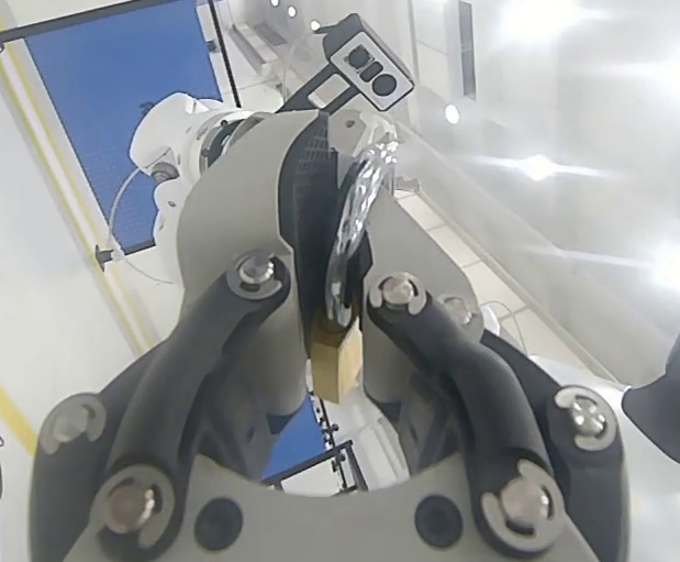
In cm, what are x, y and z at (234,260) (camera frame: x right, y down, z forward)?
(-1.8, -0.4, 9.2)

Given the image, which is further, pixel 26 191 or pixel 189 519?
pixel 26 191

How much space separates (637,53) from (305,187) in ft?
15.03

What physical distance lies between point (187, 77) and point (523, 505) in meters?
3.19

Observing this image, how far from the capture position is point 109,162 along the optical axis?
3065 millimetres

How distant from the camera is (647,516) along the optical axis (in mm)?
459

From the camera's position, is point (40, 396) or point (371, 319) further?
point (40, 396)

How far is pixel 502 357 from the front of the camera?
91 mm

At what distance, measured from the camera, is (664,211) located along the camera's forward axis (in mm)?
4223

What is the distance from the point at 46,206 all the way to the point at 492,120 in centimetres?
435.7

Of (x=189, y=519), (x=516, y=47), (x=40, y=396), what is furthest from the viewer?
(x=516, y=47)

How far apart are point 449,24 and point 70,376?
4.88 m

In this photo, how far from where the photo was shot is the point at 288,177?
0.11 m

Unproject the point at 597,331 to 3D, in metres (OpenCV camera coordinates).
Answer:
(2.664, 0.524, 5.589)

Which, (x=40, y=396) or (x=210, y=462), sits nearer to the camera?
(x=210, y=462)

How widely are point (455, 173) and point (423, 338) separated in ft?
21.49

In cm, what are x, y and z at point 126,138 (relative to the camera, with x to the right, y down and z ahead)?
(-126.5, -82.8, 300.8)

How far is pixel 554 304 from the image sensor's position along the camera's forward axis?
5.97 meters

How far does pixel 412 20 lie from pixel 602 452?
6.56 m

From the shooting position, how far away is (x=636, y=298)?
4936 mm

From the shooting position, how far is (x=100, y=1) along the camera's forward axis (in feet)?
8.30

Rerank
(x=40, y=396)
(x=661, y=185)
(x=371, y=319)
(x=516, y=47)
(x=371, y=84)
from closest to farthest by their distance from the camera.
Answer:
(x=371, y=319) < (x=371, y=84) < (x=40, y=396) < (x=661, y=185) < (x=516, y=47)

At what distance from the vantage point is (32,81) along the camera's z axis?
2.69 metres
